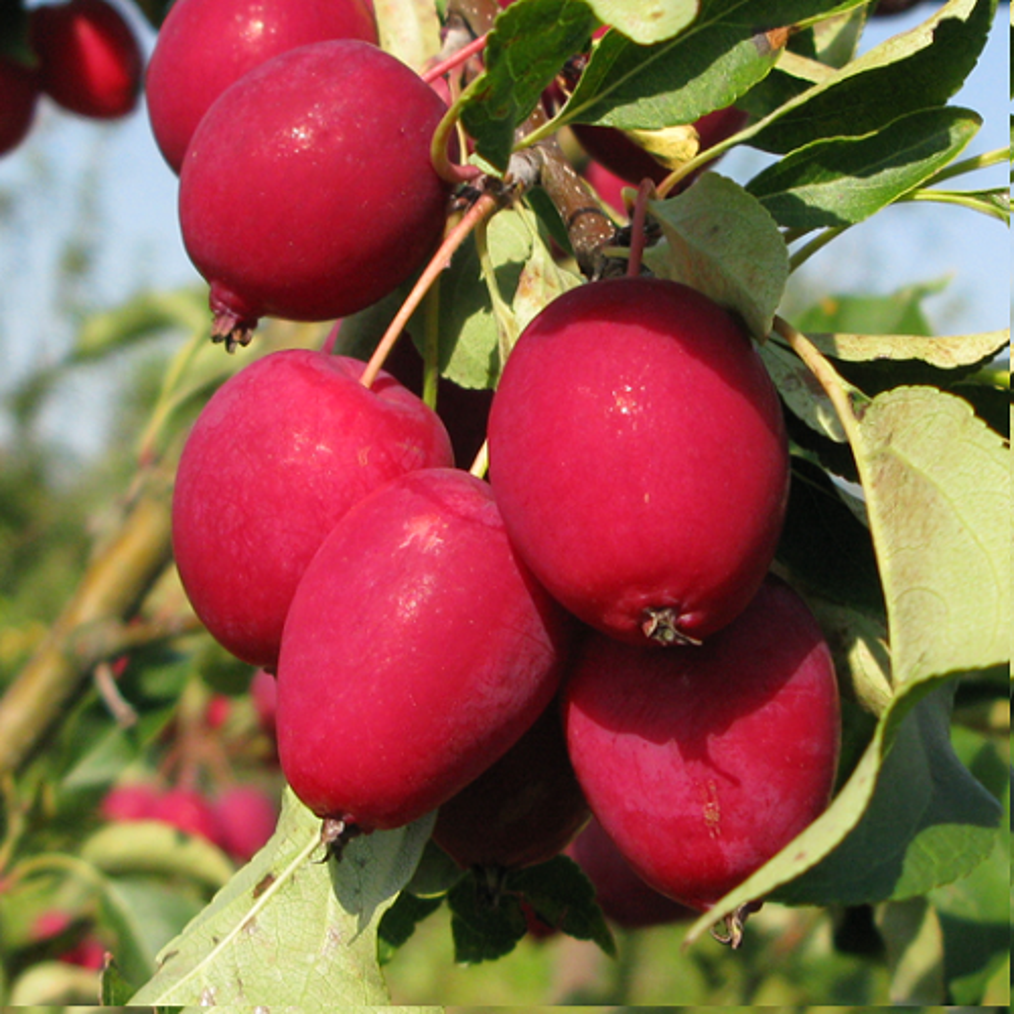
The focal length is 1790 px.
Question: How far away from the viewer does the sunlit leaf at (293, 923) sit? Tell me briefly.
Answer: I'd say 202 mm.

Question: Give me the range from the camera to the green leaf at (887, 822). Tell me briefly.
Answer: 208 mm.

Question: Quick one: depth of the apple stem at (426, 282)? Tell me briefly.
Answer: Approximately 201 mm.

